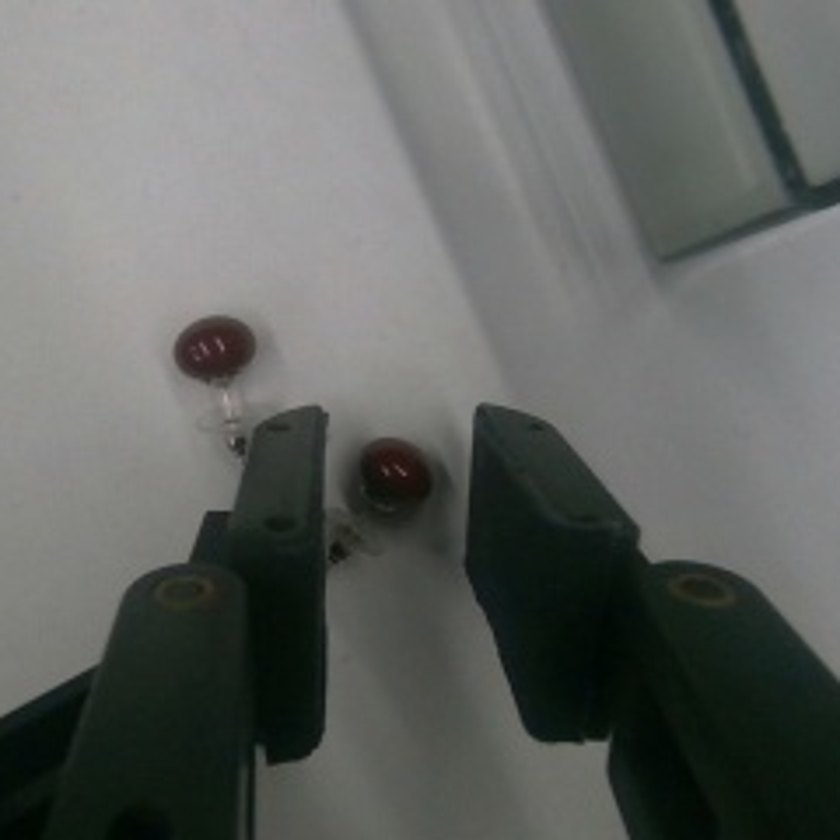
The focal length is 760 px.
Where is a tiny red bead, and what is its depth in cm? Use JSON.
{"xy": [218, 341], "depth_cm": 10.4}
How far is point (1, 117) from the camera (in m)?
0.113
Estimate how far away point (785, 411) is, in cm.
11.4
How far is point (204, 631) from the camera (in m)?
0.061
